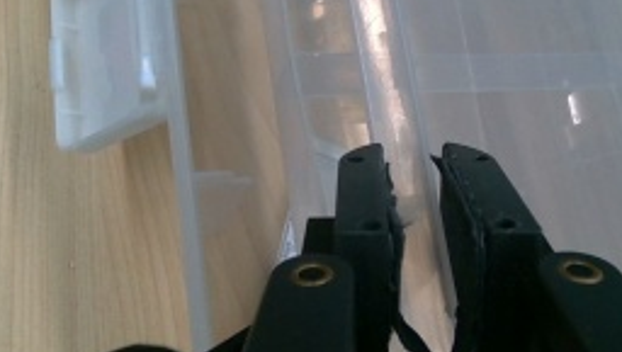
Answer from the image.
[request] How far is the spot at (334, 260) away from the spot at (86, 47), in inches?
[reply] 6.3 in.
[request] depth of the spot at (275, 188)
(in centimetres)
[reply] 26.4 cm.
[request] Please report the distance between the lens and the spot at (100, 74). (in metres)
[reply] 0.188 m.
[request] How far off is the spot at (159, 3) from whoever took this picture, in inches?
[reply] 6.6 in.
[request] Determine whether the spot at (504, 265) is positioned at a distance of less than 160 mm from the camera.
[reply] Yes.
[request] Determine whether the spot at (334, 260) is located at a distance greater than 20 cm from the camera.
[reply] No.
